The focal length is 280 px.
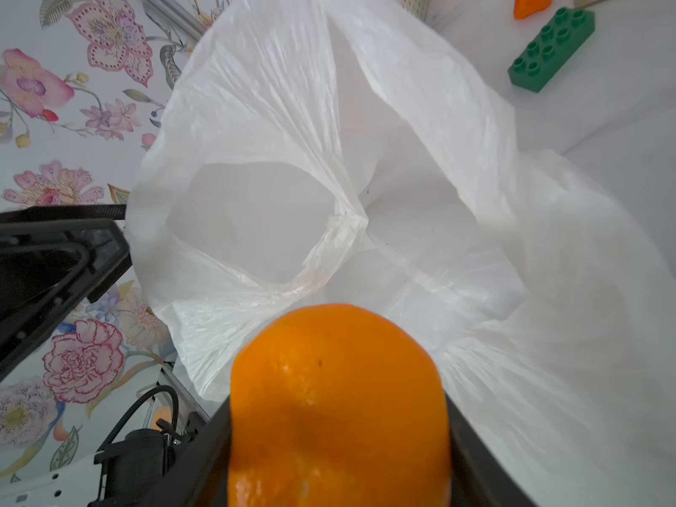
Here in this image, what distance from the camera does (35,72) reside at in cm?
49.4

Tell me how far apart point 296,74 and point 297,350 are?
0.125 metres

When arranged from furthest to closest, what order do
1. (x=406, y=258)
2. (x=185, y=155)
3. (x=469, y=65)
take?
1. (x=406, y=258)
2. (x=185, y=155)
3. (x=469, y=65)

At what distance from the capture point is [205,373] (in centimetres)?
17.6

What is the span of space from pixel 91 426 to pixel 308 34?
82.1cm

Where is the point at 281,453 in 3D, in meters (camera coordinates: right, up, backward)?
(-0.013, -0.043, -0.067)

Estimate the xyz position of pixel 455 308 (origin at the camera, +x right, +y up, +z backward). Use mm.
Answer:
(110, -48, -273)

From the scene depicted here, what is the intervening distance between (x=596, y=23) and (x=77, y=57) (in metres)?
0.817

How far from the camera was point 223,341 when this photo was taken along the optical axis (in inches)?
6.79

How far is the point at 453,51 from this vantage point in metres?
0.112

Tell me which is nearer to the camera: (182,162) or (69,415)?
(182,162)

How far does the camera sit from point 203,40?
12.5cm

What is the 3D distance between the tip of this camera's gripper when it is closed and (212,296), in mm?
101

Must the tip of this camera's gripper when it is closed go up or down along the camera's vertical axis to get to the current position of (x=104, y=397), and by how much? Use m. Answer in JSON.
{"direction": "down", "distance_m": 0.245}

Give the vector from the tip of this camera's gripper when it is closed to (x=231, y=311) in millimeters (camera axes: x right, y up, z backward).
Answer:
(-60, 15, -70)

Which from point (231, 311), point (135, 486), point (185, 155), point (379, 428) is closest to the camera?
point (379, 428)

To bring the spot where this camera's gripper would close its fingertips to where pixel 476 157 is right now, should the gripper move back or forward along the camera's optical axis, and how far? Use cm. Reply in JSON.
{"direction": "forward", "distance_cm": 2.2}

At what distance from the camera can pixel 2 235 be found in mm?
102

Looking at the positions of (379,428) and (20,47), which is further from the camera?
(20,47)

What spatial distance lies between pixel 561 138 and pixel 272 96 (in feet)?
0.845

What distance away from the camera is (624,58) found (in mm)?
234

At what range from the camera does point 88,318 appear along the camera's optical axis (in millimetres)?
585

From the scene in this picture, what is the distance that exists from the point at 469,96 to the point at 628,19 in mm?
267

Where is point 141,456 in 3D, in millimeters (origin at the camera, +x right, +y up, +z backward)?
(-252, -243, -370)

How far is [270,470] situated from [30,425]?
781mm

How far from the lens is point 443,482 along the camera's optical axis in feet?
0.235

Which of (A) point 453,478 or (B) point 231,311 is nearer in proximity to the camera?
(A) point 453,478
